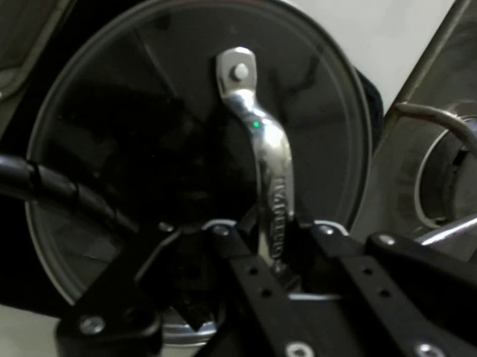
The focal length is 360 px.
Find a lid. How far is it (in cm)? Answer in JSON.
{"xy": [138, 132], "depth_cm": 15.1}
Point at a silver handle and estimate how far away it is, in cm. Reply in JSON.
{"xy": [236, 68], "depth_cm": 14.1}
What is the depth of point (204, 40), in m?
0.149
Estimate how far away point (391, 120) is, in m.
0.217
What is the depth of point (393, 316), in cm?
7.9
